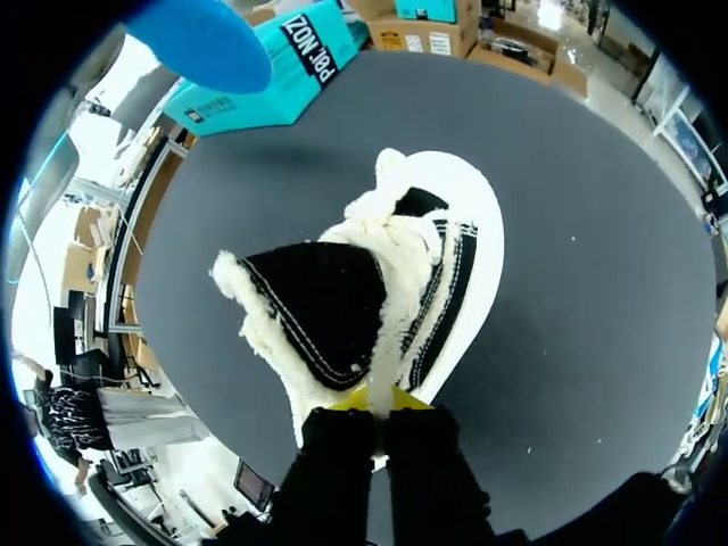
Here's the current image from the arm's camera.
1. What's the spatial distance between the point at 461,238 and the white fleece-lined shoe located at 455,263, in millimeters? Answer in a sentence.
The distance from the point at 461,238 to the white fleece-lined shoe located at 455,263 is 21 mm.
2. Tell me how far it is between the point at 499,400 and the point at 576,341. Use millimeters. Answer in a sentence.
The distance of the point at 499,400 from the point at 576,341 is about 91 mm.
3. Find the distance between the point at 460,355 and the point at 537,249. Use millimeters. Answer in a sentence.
As the crow flies, the point at 460,355 to the point at 537,249 is 120 mm.
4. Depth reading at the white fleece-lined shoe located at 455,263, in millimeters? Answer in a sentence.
The distance between the lens and the white fleece-lined shoe located at 455,263 is 177 mm.
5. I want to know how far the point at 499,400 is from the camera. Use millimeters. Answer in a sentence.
The range from the camera to the point at 499,400 is 173 mm.
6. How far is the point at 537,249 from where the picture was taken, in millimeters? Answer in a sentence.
Seen from the camera, the point at 537,249 lies at a depth of 182 mm.
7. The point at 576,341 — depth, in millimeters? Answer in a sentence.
The point at 576,341 sits 161 mm from the camera.
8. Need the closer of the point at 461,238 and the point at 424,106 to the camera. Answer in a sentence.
When the point at 461,238 and the point at 424,106 are compared by distance to the camera, the closer is the point at 461,238.
